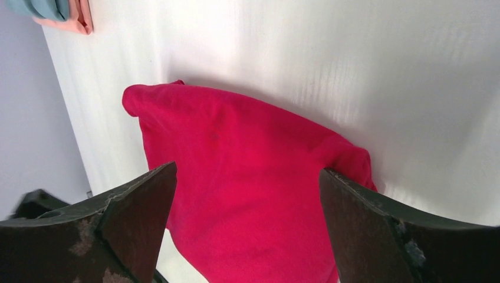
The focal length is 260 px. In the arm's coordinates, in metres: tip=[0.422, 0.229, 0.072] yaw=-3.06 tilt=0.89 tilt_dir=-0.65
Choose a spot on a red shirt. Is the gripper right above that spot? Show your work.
Red shirt: at (247, 153)
Spot straight below the gripper: (272, 158)
Gap right in the picture ≈ -0.020 m
Gap up in the picture ≈ -0.001 m
Picture right, in the arm's axes = (cos(yaw), sin(yaw)) = (cos(-3.06), sin(-3.06)) = (-0.997, -0.082)
Picture up, in the arm's axes = (-sin(yaw), cos(yaw)) = (0.082, -0.997)
Move = gap right * picture right + gap up * picture up = -0.020 * (-0.997, -0.082) + (-0.001) * (0.082, -0.997) = (0.020, 0.003) m
New position = tip + move = (0.422, 0.229) + (0.020, 0.003) = (0.442, 0.232) m
Distance to move = sqrt(0.020^2 + 0.003^2) = 0.02022 m
Lined up (within 0.02 m)? 0.02022 >= 0.02, so no
